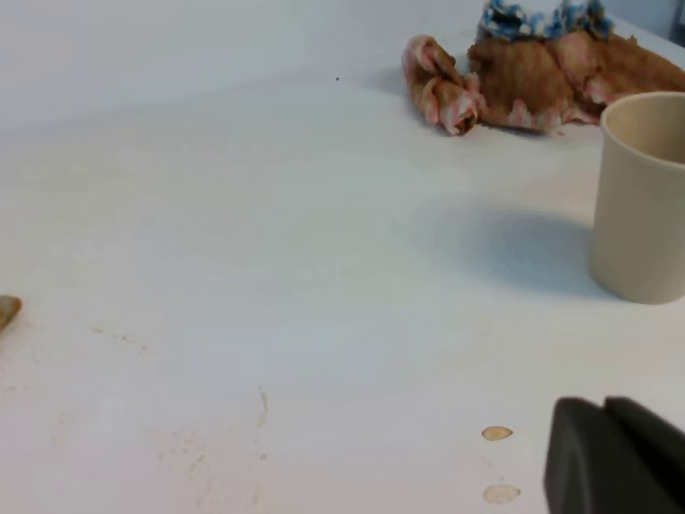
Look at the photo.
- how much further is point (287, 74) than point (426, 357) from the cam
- Approximately 262 millimetres.
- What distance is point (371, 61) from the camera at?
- About 606 millimetres.
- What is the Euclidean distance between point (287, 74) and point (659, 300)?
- About 378 millimetres, straight-line.
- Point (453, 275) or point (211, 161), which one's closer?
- I'd say point (453, 275).
